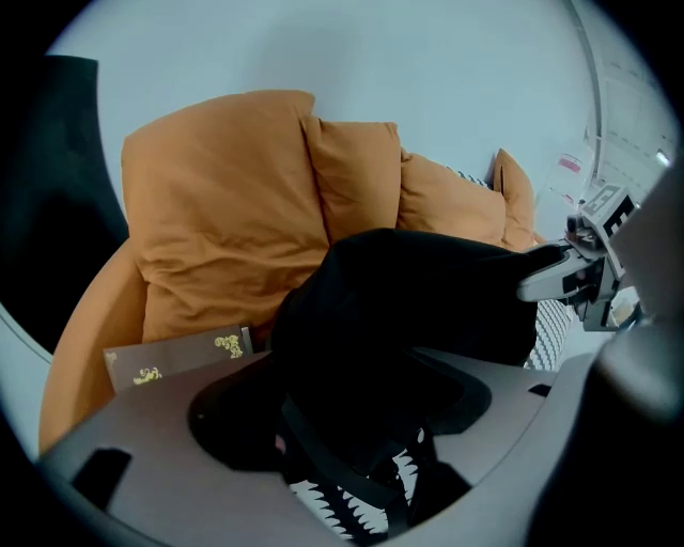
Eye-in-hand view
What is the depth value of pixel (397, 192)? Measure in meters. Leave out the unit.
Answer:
0.278
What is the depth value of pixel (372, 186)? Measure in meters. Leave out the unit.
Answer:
0.241
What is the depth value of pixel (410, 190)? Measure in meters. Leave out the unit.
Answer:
0.287
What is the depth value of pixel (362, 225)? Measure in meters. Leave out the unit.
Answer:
0.270
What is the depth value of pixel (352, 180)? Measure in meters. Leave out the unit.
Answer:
0.229
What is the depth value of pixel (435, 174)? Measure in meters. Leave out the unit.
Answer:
0.277
